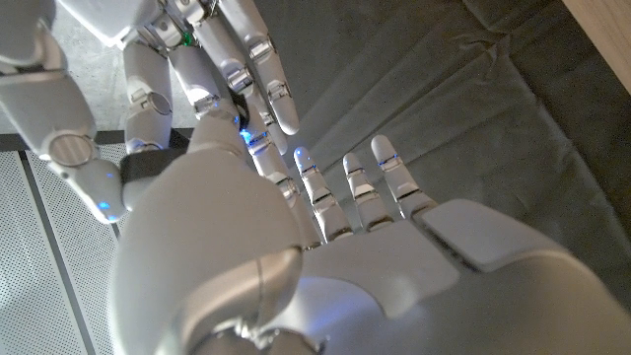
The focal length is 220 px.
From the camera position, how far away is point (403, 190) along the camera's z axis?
0.445 ft

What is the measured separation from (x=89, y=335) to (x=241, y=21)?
1182 millimetres

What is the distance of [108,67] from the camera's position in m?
0.976

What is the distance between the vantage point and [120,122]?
3.963 ft

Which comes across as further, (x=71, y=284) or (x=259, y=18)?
(x=71, y=284)

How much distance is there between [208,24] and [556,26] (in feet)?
1.755

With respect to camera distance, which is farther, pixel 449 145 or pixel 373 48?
pixel 373 48

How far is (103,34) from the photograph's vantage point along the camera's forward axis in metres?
0.113

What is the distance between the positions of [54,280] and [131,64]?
1137mm

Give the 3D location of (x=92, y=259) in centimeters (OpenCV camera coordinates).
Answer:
(-87.8, 28.3, 88.2)

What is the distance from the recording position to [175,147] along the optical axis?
12.0 centimetres

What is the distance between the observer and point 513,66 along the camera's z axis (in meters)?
0.392

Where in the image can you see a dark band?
(148,165)

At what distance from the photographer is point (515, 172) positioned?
0.403 meters

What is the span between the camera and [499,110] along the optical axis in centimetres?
40.7

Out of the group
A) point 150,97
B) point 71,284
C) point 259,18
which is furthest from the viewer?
point 71,284

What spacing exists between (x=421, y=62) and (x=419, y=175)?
0.727ft

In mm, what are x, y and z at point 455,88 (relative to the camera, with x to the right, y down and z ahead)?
(290, -176, 442)
